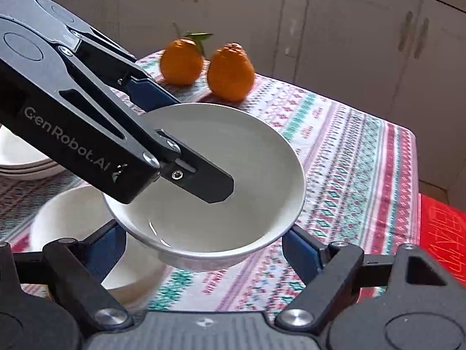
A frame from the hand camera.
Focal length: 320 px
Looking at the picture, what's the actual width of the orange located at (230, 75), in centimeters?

7.7 cm

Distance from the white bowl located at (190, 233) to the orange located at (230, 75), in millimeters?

356 mm

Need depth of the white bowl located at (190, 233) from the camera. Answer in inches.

6.8 in

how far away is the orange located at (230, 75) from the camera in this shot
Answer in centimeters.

48.3 cm

